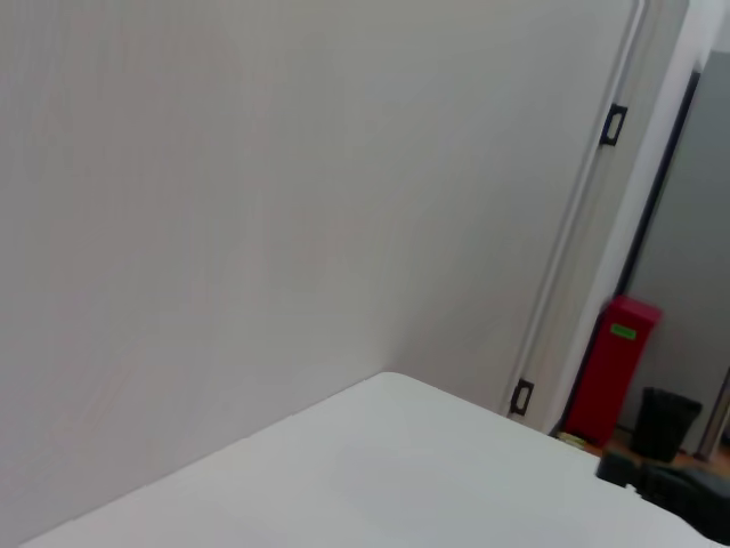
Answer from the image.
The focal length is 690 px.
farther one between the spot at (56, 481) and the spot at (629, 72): the spot at (629, 72)
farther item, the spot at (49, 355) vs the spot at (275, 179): the spot at (275, 179)
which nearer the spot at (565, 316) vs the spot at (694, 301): the spot at (565, 316)
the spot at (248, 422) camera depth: 562 millimetres
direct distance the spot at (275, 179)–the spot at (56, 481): 228 millimetres
